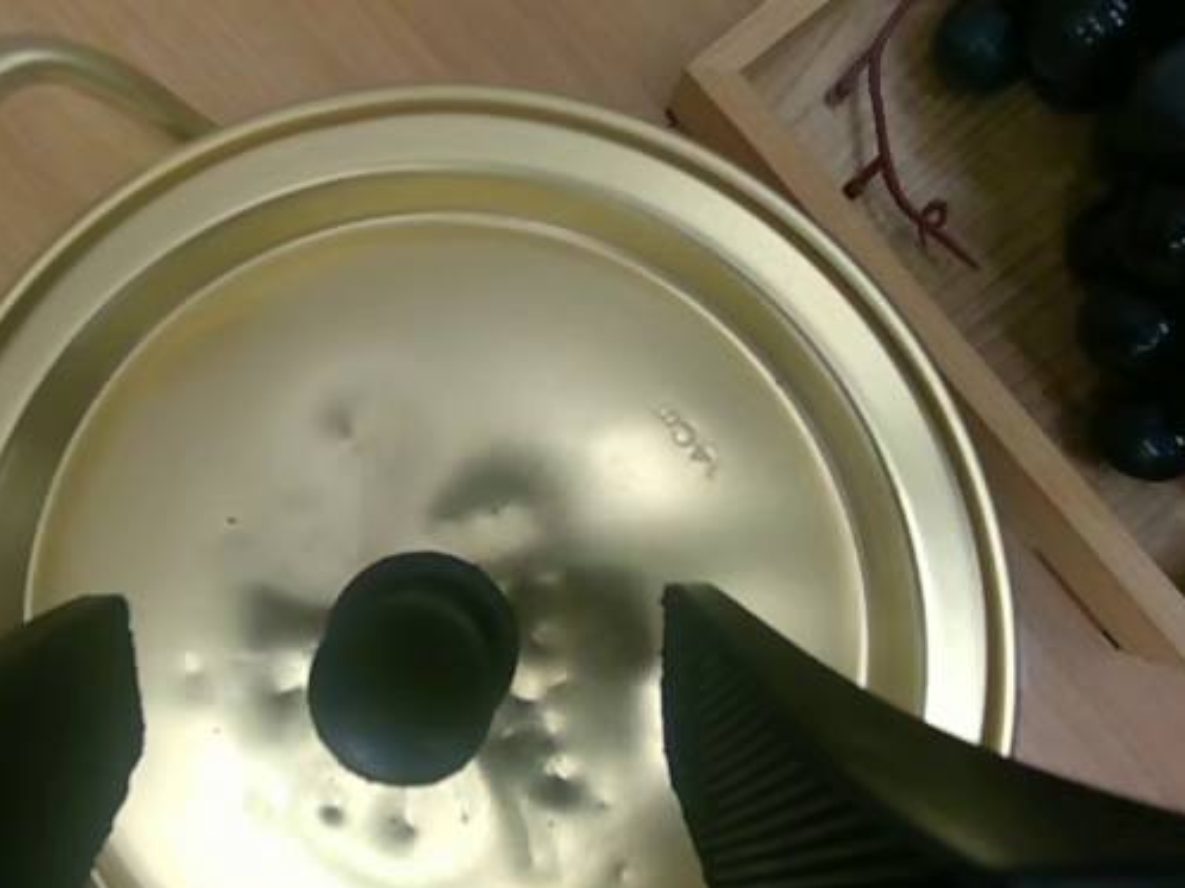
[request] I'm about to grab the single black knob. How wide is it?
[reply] Roughly 2.4 centimeters
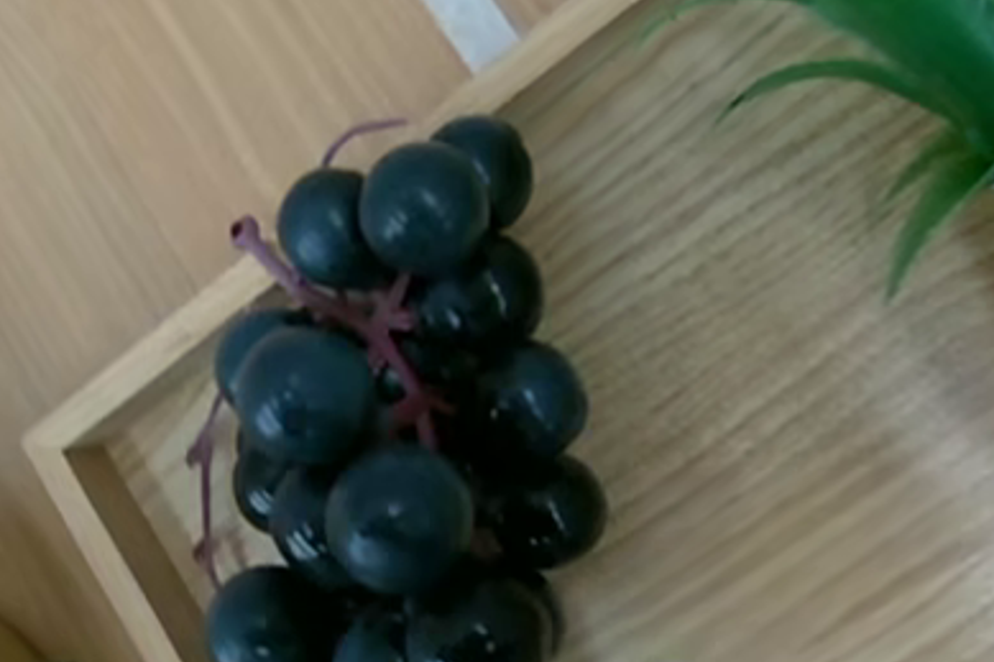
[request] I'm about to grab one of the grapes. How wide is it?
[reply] Roughly 2.1 centimeters
